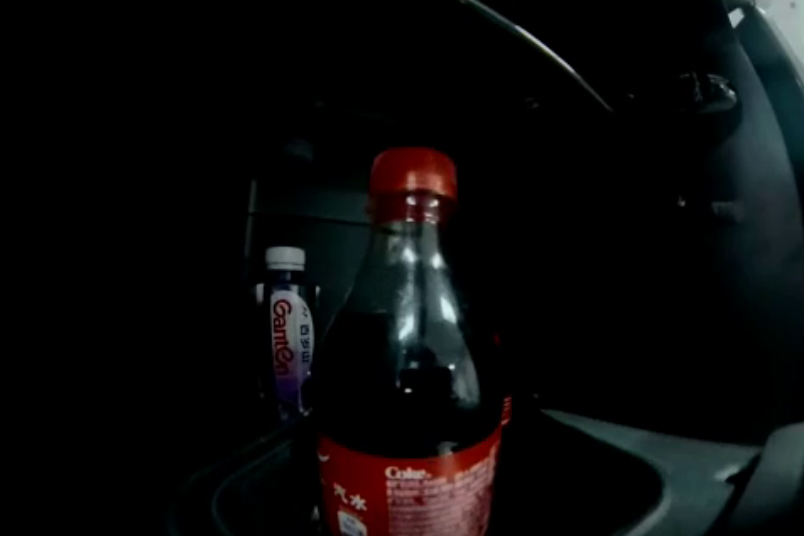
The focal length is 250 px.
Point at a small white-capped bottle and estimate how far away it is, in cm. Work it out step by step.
Pixel: (287, 332)
Opposite edges: (268, 333), (314, 329)
Span in pixels = sqrt((314 - 268)^2 + (333 - 329)^2) = 46 px
Real span: about 3.2 cm
Depth = focal length * real span / span in pixels = 250 * 3.2 / 46 = 17.4 cm
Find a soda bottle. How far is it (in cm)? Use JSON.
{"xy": [402, 426], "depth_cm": 5.5}
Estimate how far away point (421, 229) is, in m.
0.073
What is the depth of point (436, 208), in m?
0.074
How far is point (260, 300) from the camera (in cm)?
16.4
